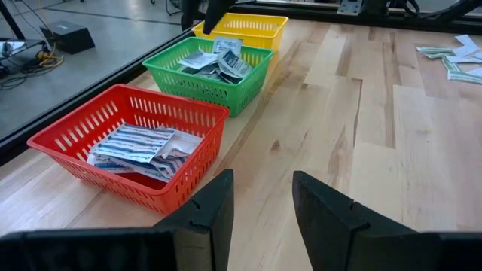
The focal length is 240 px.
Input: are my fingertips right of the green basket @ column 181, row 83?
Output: yes
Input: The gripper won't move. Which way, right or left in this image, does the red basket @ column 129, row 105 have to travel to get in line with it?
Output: right
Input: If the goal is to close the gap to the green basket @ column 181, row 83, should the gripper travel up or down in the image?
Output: up
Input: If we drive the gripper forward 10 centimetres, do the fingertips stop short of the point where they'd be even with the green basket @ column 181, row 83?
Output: yes
